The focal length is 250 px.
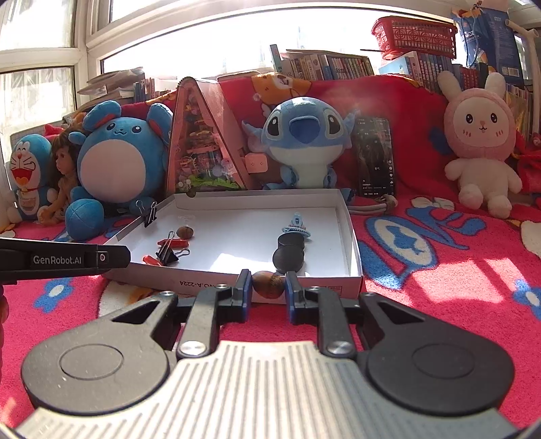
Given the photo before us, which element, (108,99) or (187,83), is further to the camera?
(108,99)

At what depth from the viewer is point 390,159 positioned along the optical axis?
440 millimetres

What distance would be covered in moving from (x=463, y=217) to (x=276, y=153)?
1.094ft

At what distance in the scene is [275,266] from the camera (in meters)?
0.262

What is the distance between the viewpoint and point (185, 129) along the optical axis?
0.415 metres

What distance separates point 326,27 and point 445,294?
2.355 ft

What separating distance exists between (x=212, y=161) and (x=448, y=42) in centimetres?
61.3

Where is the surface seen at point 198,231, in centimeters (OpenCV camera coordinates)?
(-10.1, 2.5, 36.4)

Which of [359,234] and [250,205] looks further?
[250,205]

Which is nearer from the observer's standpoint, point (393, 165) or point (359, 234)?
point (359, 234)

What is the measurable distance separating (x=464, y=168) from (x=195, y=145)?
511mm

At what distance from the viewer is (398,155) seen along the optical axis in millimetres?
442

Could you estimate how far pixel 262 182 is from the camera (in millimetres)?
425

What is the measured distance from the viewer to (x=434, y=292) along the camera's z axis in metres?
0.201

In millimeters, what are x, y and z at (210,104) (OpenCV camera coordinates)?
(-95, -183, 384)

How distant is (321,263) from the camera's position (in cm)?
27.3

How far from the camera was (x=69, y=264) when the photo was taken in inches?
4.04
